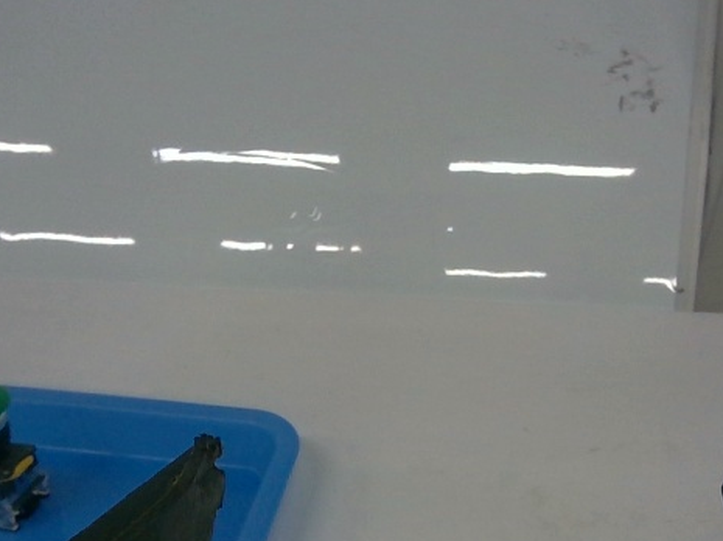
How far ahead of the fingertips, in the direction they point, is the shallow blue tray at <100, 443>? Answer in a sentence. To be level with the shallow blue tray at <100, 443>, the gripper must still advance 21.8cm.
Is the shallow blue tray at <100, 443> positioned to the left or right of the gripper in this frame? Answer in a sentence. In this image, the shallow blue tray at <100, 443> sits on the gripper's left.
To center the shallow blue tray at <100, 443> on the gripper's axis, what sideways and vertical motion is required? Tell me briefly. Go 20.9cm to the left and 18.8cm down.
